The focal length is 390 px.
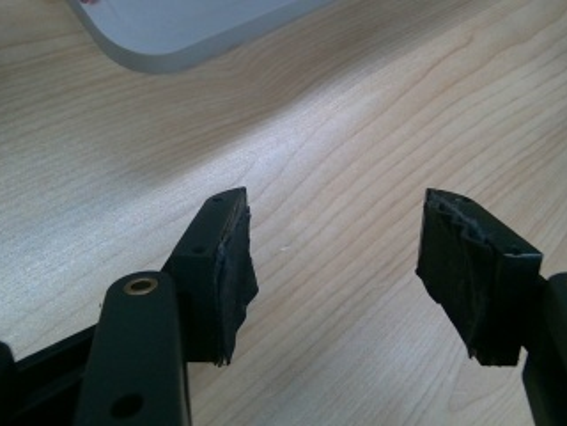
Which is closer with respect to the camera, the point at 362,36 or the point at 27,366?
the point at 27,366

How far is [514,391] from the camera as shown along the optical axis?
0.17 m

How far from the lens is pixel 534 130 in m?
0.21

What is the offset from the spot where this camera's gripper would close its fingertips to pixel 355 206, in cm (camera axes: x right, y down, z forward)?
(1.7, -0.5, 5.5)

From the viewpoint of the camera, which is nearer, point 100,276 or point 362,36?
point 100,276

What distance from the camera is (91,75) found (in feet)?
0.48

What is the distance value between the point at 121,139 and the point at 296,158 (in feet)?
0.23

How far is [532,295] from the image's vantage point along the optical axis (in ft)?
0.23

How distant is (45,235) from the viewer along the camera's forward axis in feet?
0.43

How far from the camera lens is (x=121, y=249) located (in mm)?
135

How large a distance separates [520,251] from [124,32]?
0.15 metres

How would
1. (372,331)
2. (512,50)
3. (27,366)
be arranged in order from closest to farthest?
(27,366)
(372,331)
(512,50)

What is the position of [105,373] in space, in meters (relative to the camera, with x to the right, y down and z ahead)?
(-0.025, 0.022, 0.054)

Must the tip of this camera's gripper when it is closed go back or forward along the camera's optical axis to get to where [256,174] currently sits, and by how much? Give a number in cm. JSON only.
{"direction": "forward", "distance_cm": 4.5}

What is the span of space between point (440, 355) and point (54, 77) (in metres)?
0.19

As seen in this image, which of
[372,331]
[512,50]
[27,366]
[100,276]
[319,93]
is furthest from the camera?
[512,50]

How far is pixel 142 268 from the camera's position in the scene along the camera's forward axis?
0.446 feet

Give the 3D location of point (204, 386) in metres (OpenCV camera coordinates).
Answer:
(-0.027, 0.059, 0.132)

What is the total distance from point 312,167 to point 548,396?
118 mm

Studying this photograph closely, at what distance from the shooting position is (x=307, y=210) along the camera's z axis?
0.16 meters

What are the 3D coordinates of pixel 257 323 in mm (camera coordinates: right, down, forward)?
(-9, 41, 142)

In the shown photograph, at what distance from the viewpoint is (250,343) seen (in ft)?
0.46

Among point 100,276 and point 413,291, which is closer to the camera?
point 100,276

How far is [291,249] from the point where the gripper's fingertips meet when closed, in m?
0.04

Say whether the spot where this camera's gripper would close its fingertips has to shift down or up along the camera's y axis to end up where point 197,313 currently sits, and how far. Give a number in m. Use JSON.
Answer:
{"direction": "down", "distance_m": 0.018}

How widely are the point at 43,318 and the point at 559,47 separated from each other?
1.021ft

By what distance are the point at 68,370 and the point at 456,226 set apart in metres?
0.08
